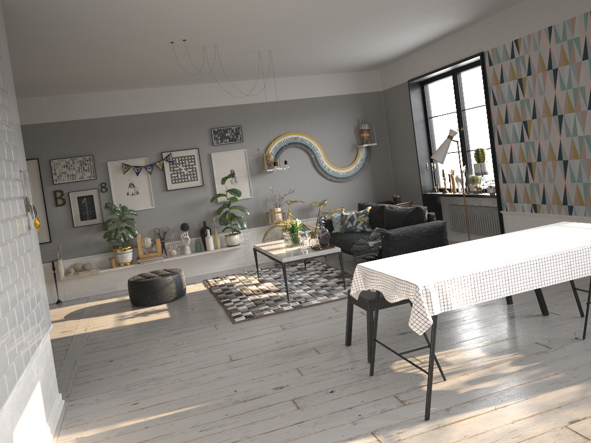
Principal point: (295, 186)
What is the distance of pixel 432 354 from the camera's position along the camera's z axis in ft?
9.49

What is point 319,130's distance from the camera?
28.6 feet

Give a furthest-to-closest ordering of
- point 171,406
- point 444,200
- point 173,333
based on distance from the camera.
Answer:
point 444,200 → point 173,333 → point 171,406

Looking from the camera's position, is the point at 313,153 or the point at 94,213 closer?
the point at 94,213

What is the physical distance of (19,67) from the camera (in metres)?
5.61

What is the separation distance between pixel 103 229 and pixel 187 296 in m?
1.88

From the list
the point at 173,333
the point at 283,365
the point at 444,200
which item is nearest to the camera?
the point at 283,365

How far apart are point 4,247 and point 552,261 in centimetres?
316

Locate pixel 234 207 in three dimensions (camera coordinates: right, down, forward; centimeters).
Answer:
(-95, 33, 800)

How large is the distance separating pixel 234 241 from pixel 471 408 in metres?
5.42

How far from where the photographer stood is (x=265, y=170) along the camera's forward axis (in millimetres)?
8248

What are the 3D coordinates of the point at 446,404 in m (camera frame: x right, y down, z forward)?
(0.90, 1.30, 3.03)

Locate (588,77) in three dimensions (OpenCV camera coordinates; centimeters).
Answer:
(290, -109, 506)

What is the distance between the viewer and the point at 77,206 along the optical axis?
754 centimetres

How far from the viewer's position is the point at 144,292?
6.41 m

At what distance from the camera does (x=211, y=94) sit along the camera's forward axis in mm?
8166

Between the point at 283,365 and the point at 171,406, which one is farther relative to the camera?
the point at 283,365

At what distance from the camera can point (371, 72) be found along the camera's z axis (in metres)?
9.02

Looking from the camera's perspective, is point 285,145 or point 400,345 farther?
point 285,145

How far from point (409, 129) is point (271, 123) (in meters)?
2.27

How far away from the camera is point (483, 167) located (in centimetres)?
674

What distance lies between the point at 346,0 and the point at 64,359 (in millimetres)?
4298

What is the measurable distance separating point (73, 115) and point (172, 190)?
181cm
